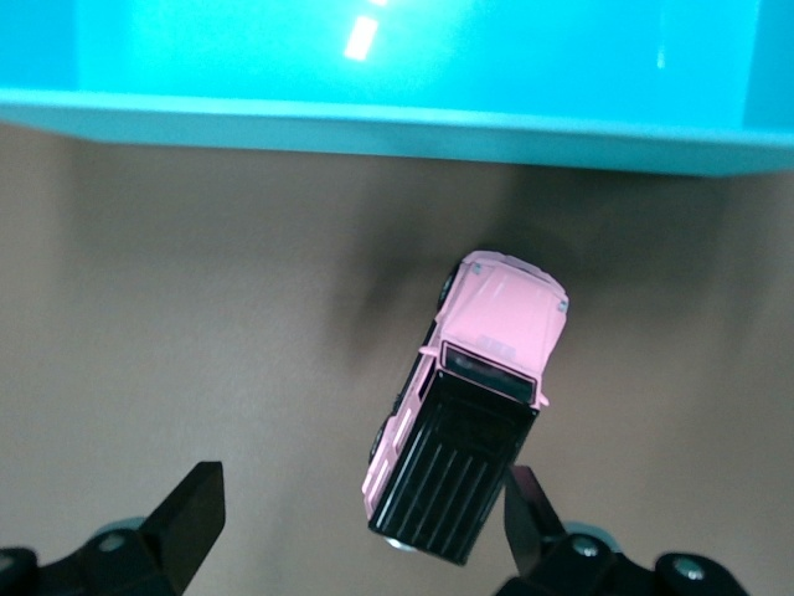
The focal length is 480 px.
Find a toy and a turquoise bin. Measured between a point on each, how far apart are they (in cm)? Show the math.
Toy: pixel (469, 402), depth ≈ 17.8 cm
Turquoise bin: pixel (649, 86), depth ≈ 21.2 cm
Difference across the image ≈ 15.8 cm
Depth difference = 21.2 − 17.8 = 3.4 cm
Total distance = √(difference across the image² + depth difference²) = √(15.8² + 3.4²) = 16.2 cm
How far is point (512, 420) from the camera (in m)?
0.178
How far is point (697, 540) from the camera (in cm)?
23.6
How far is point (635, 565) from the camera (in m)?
0.105
